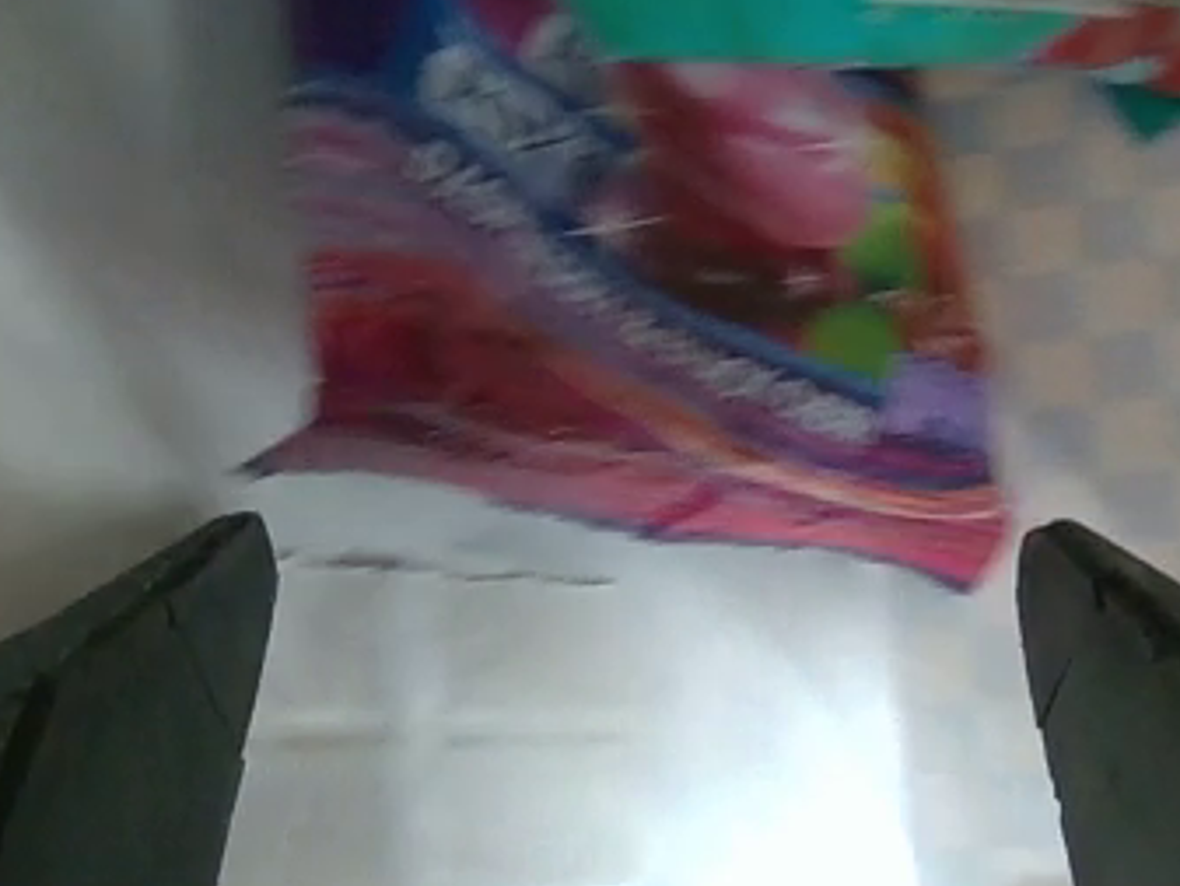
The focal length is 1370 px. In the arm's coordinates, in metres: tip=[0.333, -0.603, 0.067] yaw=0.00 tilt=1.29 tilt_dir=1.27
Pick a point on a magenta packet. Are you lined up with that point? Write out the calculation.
Magenta packet: pixel (656, 274)
Going straight down, the gripper lands at: (437, 590)
Gap right in the image ~ 0.005 m
Gap up in the image ~ 0.035 m
Image right, in the arm's axes = (cos(yaw), sin(yaw)) = (cos(0.00), sin(0.00)) = (1.000, 0.000)
Image up, in the arm's axes = (-sin(yaw), cos(yaw)) = (0.000, 1.000)
Move = gap right * image right + gap up * image up = 0.005 * (1.000, 0.000) + 0.035 * (0.000, 1.000) = (0.005, 0.035) m
New position = tip + move = (0.333, -0.603) + (0.005, 0.035) = (0.338, -0.568) m
Length of the move = sqrt(0.005**2 + 0.035**2) = 0.035 m
Lined up (within 0.02 m)? 0.035 >= 0.02, so no
